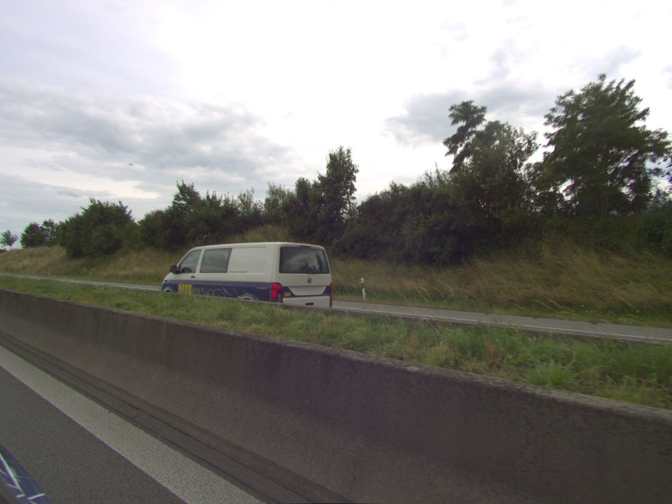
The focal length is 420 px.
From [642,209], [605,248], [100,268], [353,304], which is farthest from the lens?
[100,268]

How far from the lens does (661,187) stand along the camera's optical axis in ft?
71.5

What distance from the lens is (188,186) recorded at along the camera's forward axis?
4608cm

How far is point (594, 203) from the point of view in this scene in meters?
21.1

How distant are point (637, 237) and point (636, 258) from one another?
54.0 inches

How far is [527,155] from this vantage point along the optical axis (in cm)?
1916

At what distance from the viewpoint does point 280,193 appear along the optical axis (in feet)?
136

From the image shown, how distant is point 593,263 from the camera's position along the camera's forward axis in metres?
18.1

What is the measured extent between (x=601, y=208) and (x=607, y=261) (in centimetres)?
599

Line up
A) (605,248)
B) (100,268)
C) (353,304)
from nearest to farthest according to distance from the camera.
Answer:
(353,304), (605,248), (100,268)

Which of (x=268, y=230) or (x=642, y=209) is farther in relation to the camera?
(x=268, y=230)

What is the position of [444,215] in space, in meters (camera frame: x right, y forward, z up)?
(5.66, 21.77, 1.83)

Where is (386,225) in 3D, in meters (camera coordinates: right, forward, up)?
(3.24, 27.10, 1.67)

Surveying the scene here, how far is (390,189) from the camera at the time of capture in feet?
93.6

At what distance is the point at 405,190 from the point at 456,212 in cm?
490

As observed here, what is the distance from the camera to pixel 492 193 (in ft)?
75.0

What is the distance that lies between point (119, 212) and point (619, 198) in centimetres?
6188

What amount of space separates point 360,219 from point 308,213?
19.9 ft

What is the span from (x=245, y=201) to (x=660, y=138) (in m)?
35.5

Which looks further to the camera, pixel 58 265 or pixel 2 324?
pixel 58 265

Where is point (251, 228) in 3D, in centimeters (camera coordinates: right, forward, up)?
(-863, 4282, 235)

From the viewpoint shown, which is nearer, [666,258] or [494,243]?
[666,258]

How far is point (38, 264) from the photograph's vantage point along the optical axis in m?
73.3
